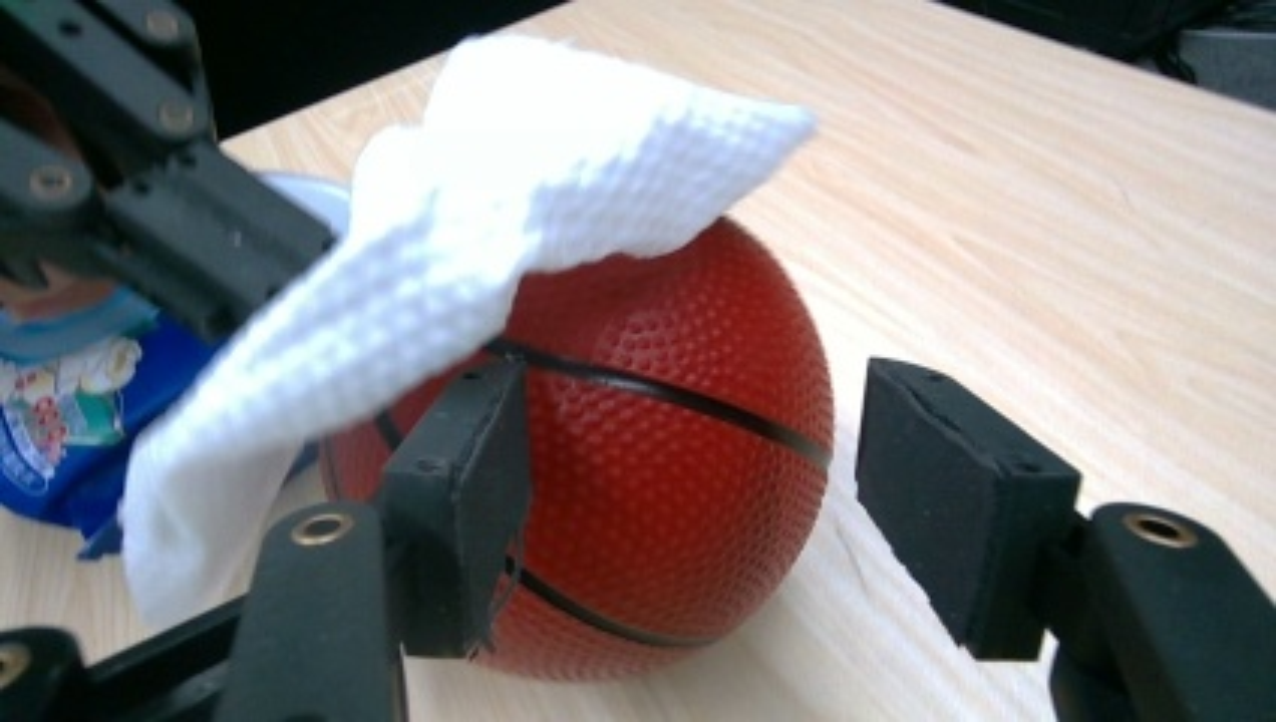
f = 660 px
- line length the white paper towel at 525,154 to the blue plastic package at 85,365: 17.6cm
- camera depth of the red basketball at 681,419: 12.4cm
